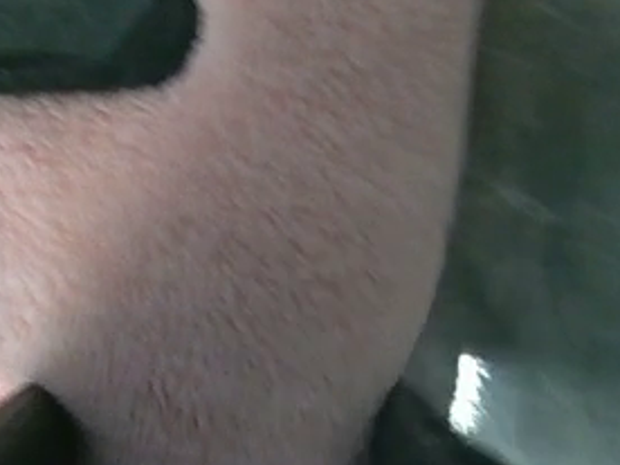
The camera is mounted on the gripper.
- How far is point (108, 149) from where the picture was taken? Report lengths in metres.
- 0.115 metres
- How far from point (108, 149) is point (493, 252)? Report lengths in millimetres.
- 73 millimetres
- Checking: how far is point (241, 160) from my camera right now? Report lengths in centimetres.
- 11.5 centimetres
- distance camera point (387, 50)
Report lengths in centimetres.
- 11.4 centimetres
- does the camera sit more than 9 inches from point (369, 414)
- no
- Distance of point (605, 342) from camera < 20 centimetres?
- yes
